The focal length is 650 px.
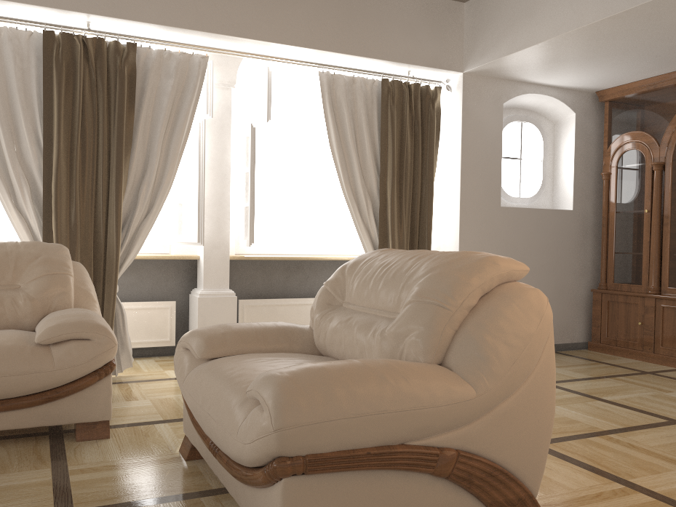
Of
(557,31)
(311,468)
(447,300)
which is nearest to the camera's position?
(311,468)

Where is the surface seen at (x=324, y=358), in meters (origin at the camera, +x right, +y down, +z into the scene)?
(-0.05, 0.42, 2.57)

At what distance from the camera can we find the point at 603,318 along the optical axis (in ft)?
18.4

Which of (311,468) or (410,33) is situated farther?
(410,33)

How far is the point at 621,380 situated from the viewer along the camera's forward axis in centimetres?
447

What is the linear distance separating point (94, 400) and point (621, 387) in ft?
10.7

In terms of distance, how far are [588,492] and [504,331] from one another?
865mm

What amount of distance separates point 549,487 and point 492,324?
0.85 m

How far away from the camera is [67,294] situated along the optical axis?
3383 millimetres

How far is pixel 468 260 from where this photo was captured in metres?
2.20

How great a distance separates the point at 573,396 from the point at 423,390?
247cm

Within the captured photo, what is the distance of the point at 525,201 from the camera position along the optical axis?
5.77m

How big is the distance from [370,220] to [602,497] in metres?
3.02

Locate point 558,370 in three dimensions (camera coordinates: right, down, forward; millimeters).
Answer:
(1637, 870, 4770)

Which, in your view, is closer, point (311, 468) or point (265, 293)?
point (311, 468)

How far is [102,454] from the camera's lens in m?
2.74

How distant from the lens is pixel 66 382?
2.88m

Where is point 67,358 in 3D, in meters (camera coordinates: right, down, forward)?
(-1.20, 0.47, 2.86)

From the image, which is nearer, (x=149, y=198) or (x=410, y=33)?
(x=149, y=198)

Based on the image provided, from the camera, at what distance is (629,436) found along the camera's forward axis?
313 cm

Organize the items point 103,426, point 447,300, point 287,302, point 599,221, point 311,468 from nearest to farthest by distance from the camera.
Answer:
point 311,468
point 447,300
point 103,426
point 287,302
point 599,221

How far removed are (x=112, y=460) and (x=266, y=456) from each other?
4.13 feet

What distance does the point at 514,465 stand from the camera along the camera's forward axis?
2011 mm
